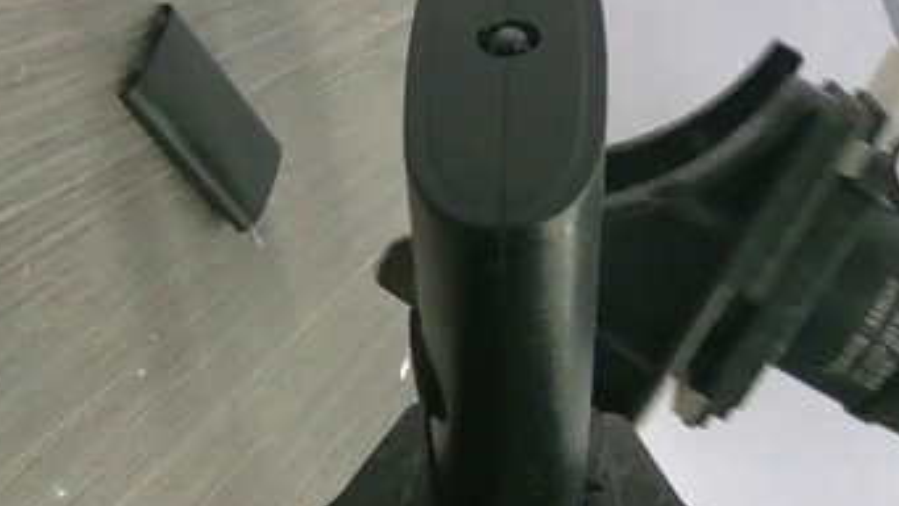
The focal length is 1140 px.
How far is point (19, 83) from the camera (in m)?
0.278
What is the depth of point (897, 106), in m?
0.293
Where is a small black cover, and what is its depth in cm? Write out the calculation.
Pixel: (180, 98)
Endpoints: (141, 46), (265, 200)
Size in pixels = sqrt((265 - 141)^2 + (200 - 46)^2) = 198 px
True size: about 6.2 cm
Distance = focal length * true size / size in pixels = 1140 * 6.2 / 198 = 35.7 cm
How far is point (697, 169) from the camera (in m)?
0.271
